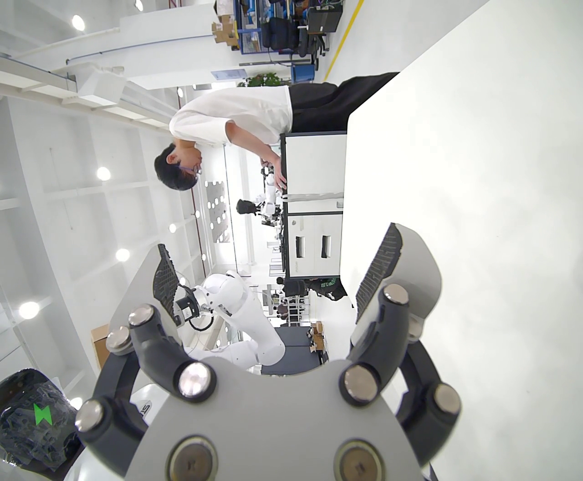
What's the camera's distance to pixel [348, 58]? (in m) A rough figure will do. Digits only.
2.5
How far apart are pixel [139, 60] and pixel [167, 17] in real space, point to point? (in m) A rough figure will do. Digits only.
1.2
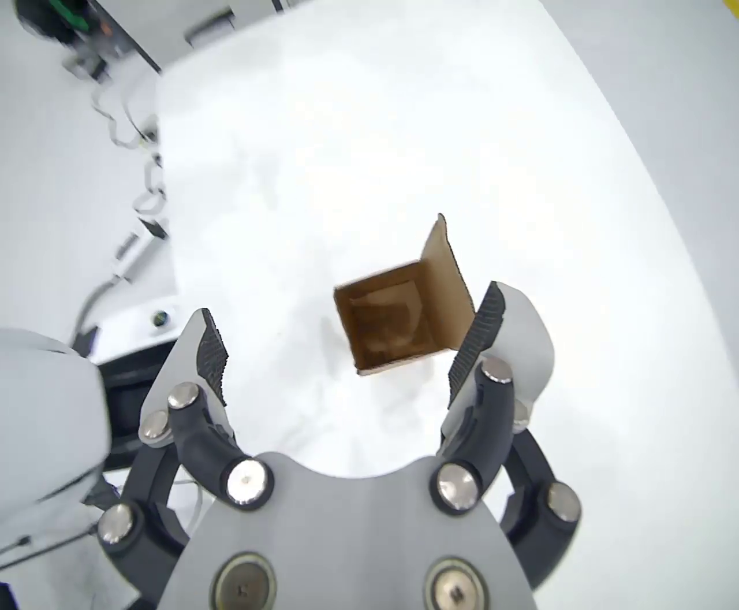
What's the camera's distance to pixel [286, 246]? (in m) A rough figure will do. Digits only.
0.4
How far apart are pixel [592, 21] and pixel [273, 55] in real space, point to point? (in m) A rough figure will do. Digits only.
1.5
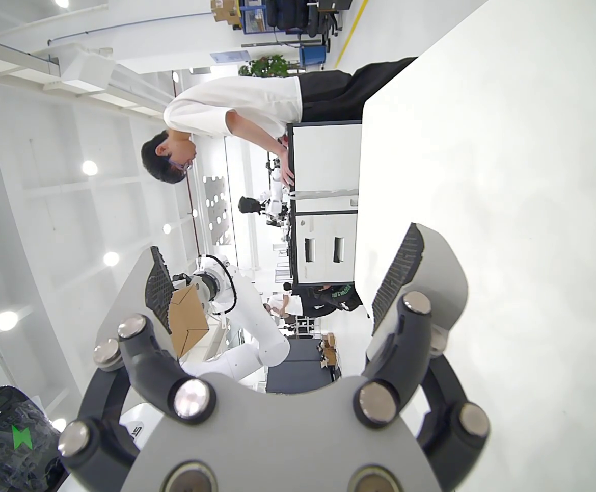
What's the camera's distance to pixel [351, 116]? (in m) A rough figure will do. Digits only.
1.0
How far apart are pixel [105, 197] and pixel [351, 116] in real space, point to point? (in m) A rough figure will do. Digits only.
7.5
